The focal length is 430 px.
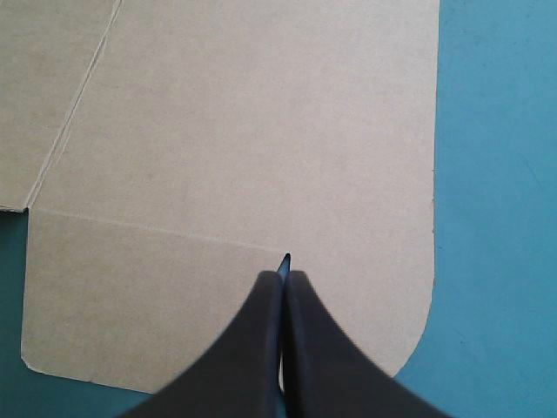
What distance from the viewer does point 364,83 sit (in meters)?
0.361

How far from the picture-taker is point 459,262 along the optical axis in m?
0.306

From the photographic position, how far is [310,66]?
0.363 m

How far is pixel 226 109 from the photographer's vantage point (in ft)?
1.113

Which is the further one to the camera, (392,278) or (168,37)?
(168,37)

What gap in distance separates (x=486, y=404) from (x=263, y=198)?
0.638 ft

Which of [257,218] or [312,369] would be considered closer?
[312,369]

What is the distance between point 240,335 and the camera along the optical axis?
0.277 ft

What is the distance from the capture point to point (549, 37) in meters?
0.399

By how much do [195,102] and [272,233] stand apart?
0.403 ft

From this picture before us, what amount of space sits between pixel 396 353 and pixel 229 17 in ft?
0.976

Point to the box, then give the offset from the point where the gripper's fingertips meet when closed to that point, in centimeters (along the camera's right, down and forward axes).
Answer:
(244, 131), offset (-2.7, -7.7, 21.1)

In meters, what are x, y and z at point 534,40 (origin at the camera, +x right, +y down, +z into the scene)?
(0.235, -0.136, 0.396)

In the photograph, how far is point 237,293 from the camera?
11.21 inches

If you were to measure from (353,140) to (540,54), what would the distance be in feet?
0.663

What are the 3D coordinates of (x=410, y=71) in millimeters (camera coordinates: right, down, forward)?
(113, -100, 370)

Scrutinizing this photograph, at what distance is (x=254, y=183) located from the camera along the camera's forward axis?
31.6 centimetres
